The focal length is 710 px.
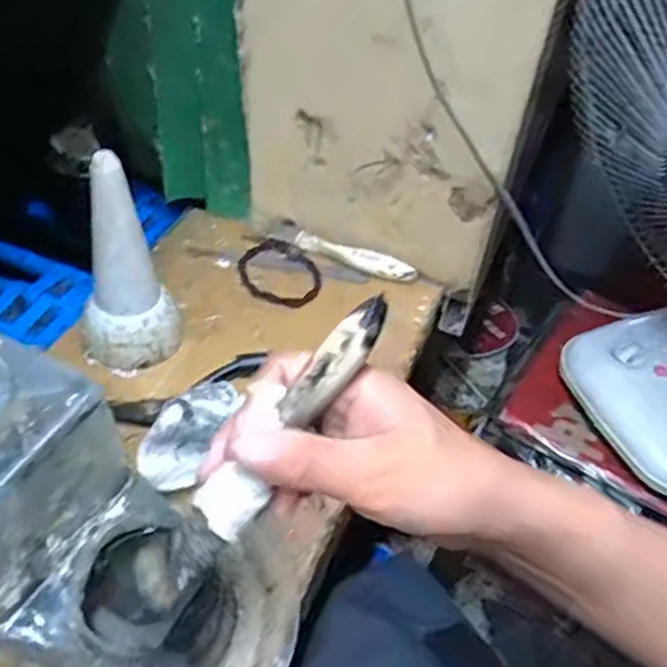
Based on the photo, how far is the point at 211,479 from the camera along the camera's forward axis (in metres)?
0.292

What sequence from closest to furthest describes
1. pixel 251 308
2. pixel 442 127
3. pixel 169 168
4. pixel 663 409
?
pixel 442 127
pixel 251 308
pixel 169 168
pixel 663 409

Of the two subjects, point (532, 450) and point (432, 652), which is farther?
point (532, 450)

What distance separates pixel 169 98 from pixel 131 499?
1.068ft

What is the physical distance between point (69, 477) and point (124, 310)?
0.518 feet

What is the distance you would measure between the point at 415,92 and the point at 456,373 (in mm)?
565

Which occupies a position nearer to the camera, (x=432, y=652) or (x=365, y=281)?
(x=432, y=652)

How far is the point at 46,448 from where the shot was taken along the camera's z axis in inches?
12.30

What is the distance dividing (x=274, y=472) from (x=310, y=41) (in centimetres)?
32.8

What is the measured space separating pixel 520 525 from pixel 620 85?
0.377m

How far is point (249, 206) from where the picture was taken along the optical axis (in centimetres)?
59.6

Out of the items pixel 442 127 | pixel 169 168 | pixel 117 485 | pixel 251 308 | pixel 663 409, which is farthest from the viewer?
pixel 663 409

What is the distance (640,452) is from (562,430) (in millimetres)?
73

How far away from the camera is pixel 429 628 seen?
50.0 centimetres

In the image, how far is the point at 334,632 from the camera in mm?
492

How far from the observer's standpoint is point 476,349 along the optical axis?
39.32 inches

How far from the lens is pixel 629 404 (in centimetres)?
67.4

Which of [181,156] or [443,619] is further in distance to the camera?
[181,156]

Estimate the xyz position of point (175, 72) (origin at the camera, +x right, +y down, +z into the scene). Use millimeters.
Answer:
(-119, -198, 534)

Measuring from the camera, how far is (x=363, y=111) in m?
0.502

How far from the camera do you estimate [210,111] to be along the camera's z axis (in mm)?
544

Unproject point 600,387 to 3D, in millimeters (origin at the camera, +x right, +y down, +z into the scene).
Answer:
(257, 52, 689)

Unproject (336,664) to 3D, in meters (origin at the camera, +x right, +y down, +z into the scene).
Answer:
(0.002, 0.223, 0.480)
